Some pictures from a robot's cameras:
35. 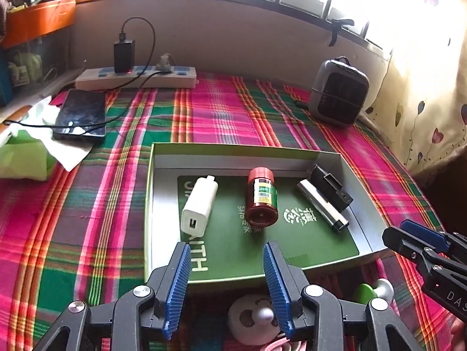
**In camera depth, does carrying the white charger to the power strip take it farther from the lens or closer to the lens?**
farther

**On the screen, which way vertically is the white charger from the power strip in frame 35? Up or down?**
down

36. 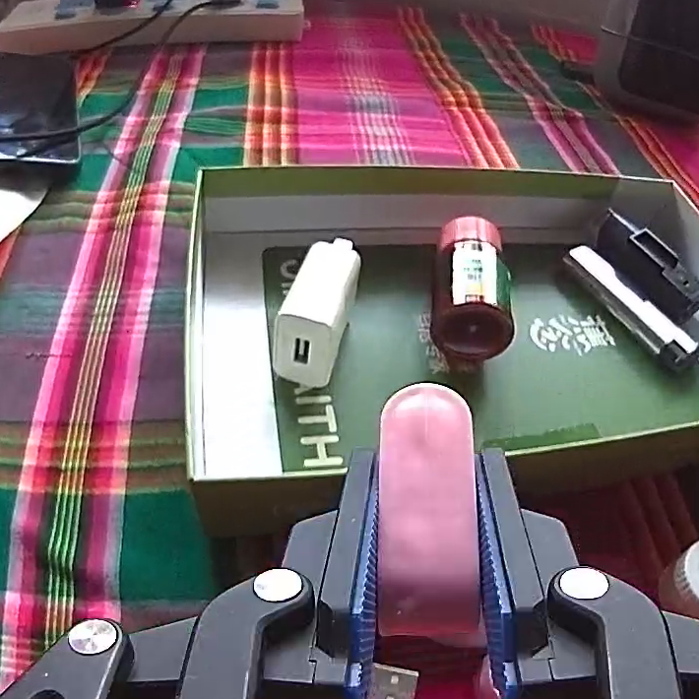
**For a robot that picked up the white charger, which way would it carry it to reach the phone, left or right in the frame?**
left

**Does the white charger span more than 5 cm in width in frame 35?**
no

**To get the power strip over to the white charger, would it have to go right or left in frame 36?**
right

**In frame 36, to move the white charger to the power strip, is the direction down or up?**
up

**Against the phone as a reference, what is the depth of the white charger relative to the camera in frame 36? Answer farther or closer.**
closer

